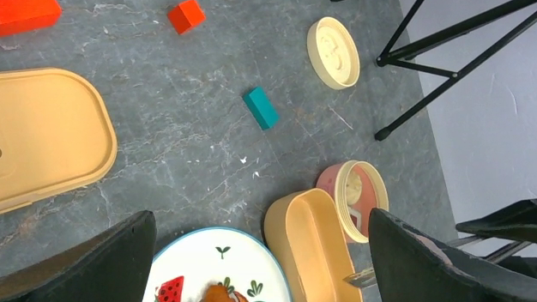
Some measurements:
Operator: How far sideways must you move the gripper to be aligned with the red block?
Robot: left by 18.5 centimeters
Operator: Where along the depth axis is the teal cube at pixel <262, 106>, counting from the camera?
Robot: 46.3 centimeters
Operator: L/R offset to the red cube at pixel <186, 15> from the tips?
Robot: left by 7.9 centimeters
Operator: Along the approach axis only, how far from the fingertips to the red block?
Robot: 19.4 centimeters
